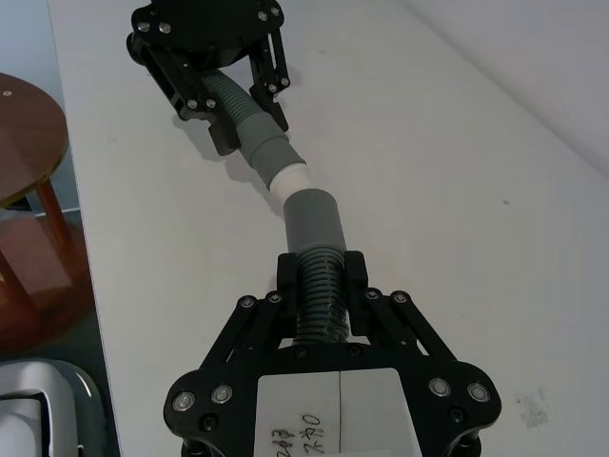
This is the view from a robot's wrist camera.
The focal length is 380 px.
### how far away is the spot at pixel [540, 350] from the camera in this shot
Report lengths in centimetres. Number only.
23.8

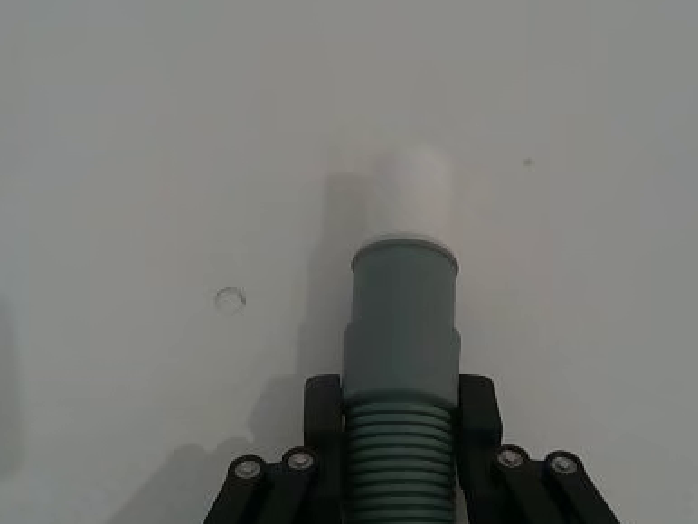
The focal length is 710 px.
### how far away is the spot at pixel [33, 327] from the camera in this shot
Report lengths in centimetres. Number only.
17.5

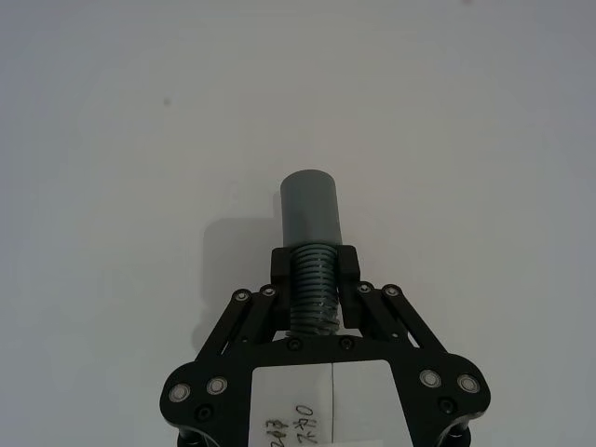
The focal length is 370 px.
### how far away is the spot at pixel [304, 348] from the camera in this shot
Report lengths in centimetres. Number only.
11.8

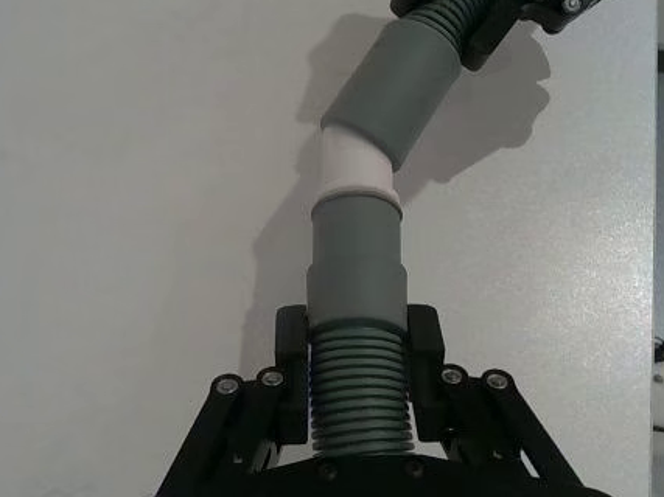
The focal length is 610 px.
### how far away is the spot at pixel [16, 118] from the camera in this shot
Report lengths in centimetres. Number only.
24.6

